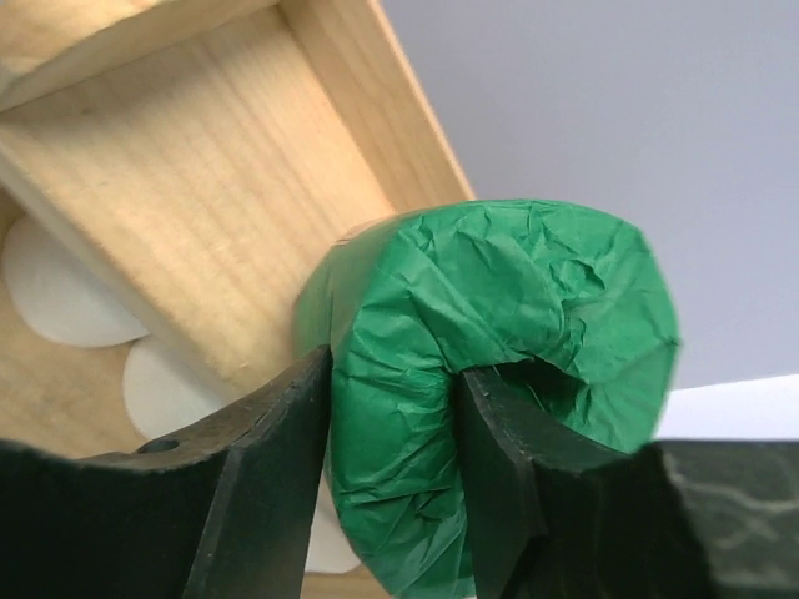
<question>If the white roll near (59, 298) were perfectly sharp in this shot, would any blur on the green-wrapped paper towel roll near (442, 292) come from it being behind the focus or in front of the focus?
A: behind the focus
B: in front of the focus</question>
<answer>B</answer>
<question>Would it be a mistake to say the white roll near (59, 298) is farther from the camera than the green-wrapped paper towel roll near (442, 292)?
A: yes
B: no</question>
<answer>B</answer>
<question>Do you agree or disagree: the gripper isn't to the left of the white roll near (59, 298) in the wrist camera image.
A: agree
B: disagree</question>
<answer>A</answer>
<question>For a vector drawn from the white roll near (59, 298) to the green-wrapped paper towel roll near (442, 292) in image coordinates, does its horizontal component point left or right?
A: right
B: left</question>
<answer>A</answer>
